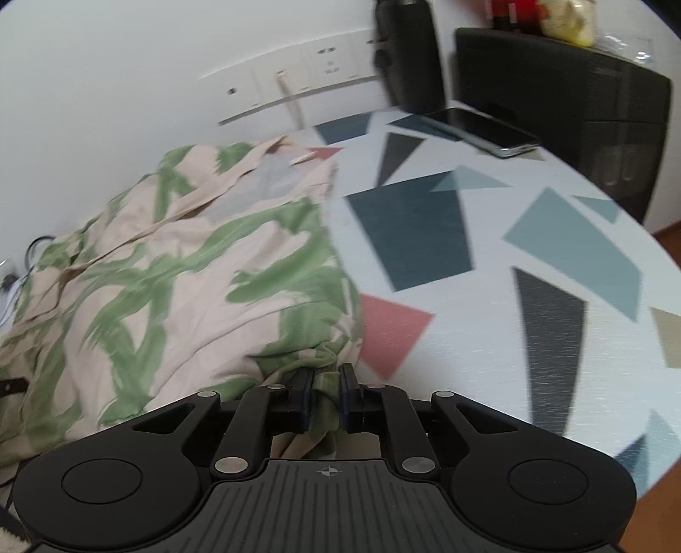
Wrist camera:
How far apart, point to point, are the shirt seen at column 179, row 289 and the table seen at column 490, row 340? 22.6 centimetres
Judging by depth only, is point column 167, row 353 nearer to the viewer than the shirt seen at column 179, row 289? (yes/no) Yes
Could you tell me how far apart point column 590, row 257 and point column 141, row 393 really are? 34.8 centimetres
Depth reading at point column 497, row 227? 23.0 centimetres
Could you check which is nearer to the camera, point column 562, row 345 or point column 188, row 83? Point column 562, row 345
Roughly how far is point column 167, row 353 from point column 562, row 345 in the actual scene? 25.8 centimetres
What is the Euclidean distance between point column 562, row 306 and point column 188, row 83? 58.3 centimetres
